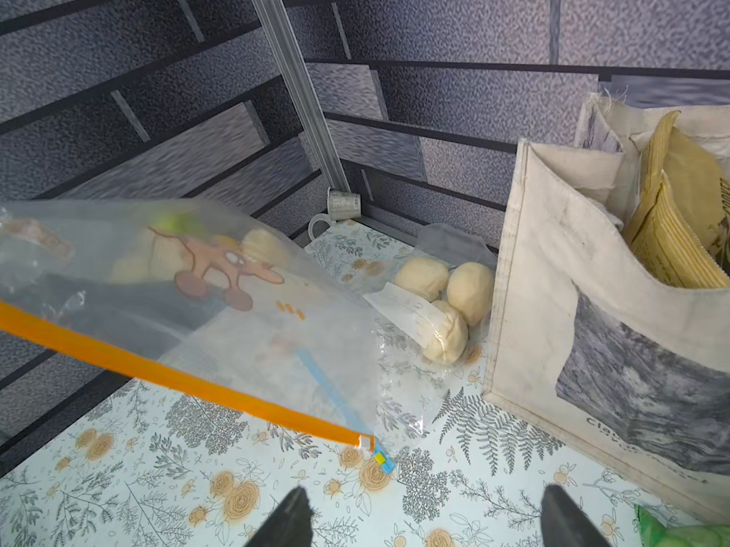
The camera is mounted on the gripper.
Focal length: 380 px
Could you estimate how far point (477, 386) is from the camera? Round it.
Relative to the camera, point (477, 386) sits at a depth of 48 centimeters.

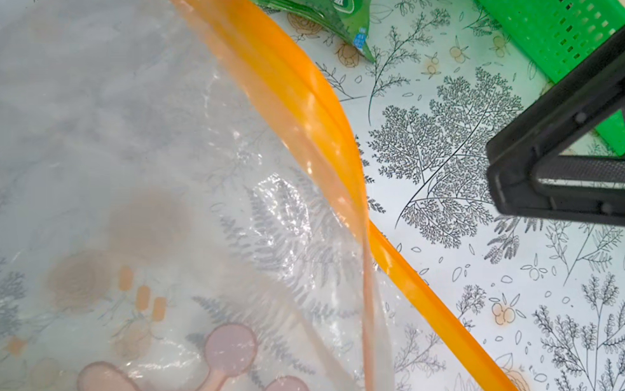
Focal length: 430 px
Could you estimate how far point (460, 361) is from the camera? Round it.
Relative to the camera, point (460, 361) sits at a depth of 26 centimeters.

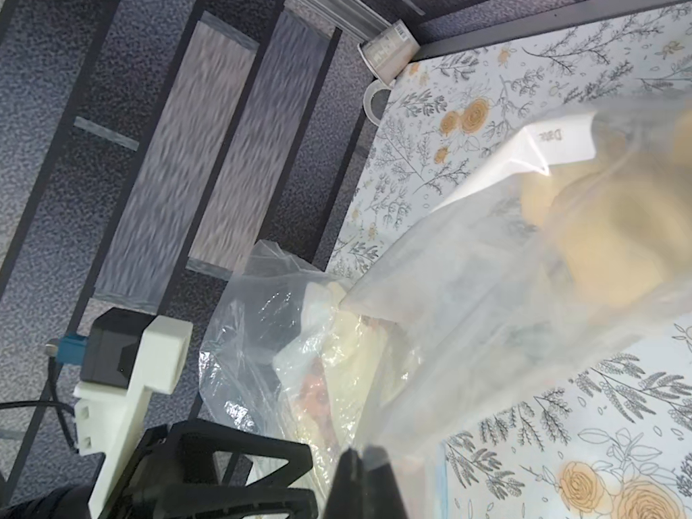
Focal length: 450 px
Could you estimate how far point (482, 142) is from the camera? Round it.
Relative to the camera, point (482, 142) sits at a depth of 46 centimeters.

